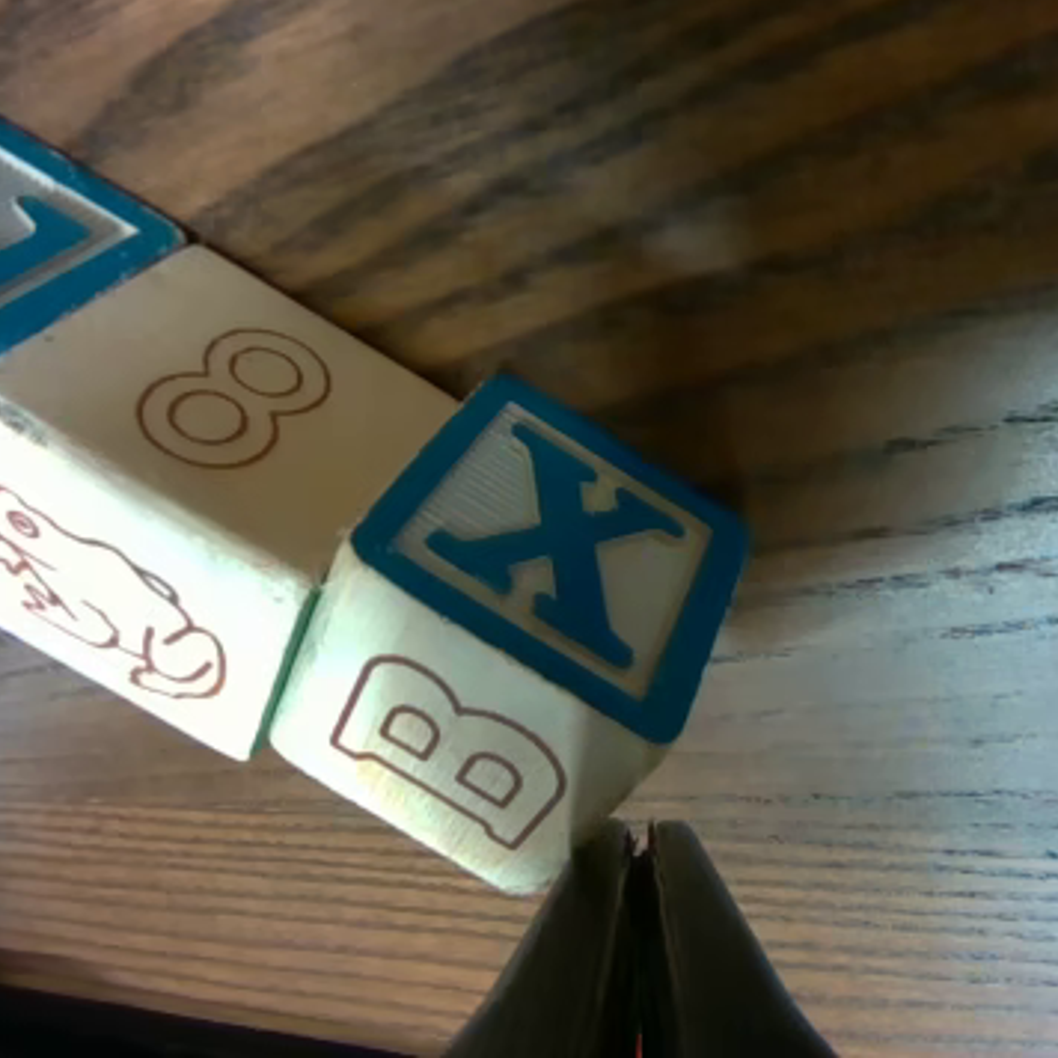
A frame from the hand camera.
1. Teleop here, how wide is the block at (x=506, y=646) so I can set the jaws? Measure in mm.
approximately 30 millimetres
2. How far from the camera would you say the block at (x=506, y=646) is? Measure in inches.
approximately 3.0 inches
